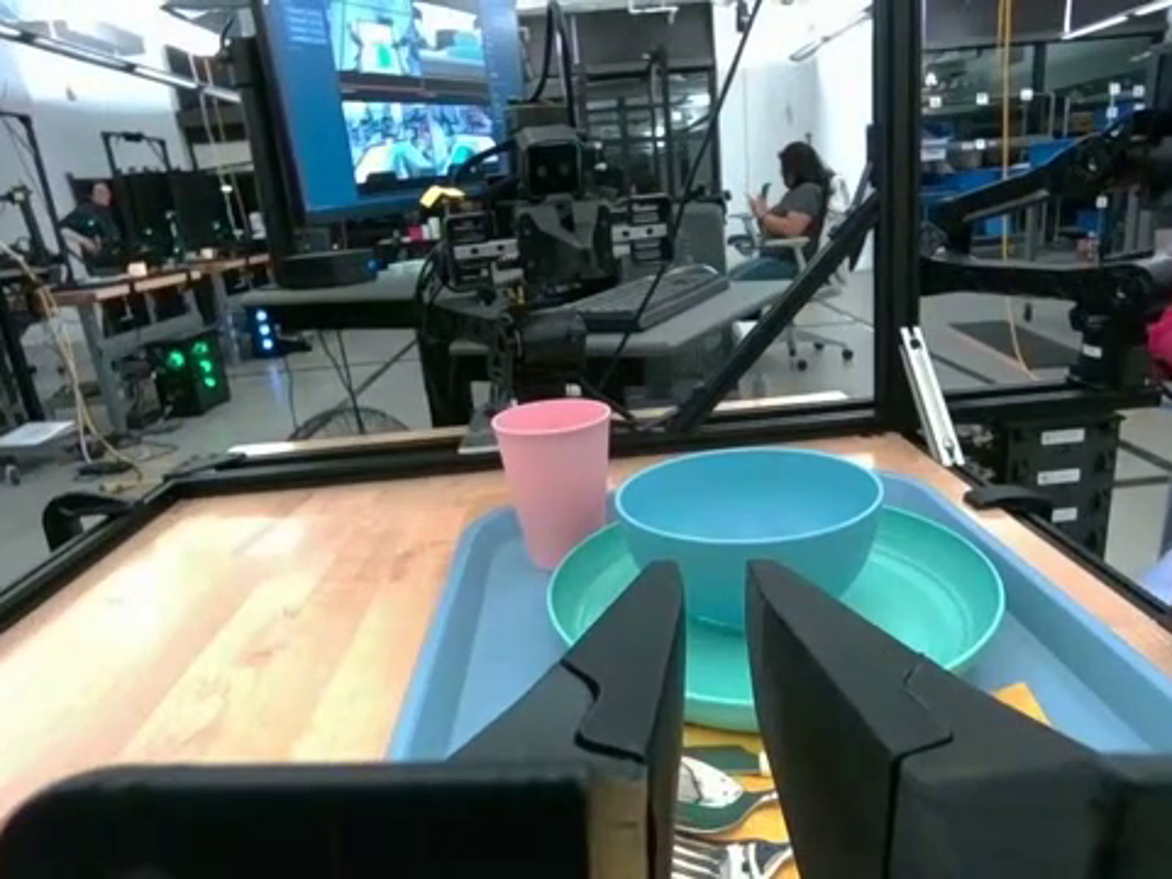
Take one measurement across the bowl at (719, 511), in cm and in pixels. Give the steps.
Real span ≈ 12.8 cm
Opposite edges: (626, 539), (872, 539)
Span in the image = 872 - 626 = 246 px
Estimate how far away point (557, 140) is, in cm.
62.2
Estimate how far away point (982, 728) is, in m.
0.061
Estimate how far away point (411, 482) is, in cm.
79.2
